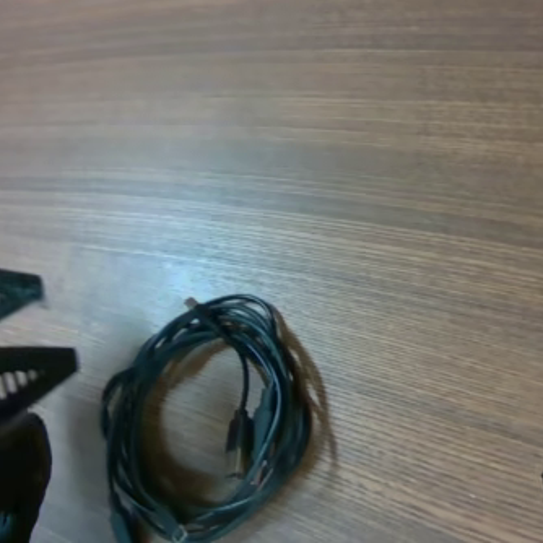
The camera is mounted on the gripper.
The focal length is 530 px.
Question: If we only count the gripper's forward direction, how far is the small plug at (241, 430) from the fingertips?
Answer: 142 mm

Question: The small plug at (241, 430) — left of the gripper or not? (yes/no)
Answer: Yes

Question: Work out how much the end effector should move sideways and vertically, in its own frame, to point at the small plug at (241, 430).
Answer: Left by 36 mm / down by 132 mm

